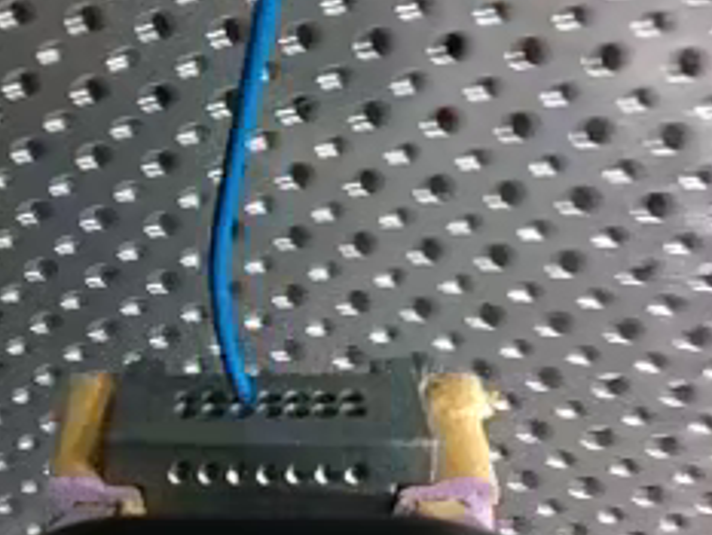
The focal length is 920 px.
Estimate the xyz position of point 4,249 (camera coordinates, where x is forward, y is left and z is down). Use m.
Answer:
(0.280, 0.110, -0.006)

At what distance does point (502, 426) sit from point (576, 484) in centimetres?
3.4

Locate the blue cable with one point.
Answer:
[236, 191]

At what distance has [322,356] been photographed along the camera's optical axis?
29.4cm

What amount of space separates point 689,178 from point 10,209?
19.7 centimetres

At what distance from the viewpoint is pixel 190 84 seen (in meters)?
0.255

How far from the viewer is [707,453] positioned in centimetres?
30.3

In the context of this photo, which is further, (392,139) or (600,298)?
(600,298)

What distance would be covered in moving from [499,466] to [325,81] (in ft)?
0.459

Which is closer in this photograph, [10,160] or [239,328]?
[10,160]

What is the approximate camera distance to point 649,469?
307 mm

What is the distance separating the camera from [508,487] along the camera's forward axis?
31.3cm

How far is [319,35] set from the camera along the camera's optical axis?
250mm

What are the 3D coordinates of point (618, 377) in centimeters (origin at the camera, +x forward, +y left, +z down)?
(29.4, -8.0, 3.4)

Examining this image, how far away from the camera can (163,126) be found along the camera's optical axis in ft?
0.856

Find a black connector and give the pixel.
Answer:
[267,435]

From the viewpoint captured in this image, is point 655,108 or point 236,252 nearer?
point 655,108

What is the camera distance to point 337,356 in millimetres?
294
